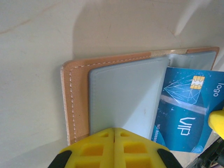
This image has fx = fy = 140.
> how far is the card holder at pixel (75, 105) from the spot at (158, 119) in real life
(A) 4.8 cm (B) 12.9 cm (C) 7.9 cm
C
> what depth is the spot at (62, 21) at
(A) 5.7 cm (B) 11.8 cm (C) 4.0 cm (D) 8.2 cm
A
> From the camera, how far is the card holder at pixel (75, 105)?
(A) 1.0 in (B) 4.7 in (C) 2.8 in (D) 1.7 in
C
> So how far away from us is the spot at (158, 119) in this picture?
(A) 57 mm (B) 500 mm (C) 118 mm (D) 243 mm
C
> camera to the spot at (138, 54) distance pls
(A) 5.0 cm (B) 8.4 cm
B
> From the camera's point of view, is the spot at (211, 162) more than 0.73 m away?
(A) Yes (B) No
B
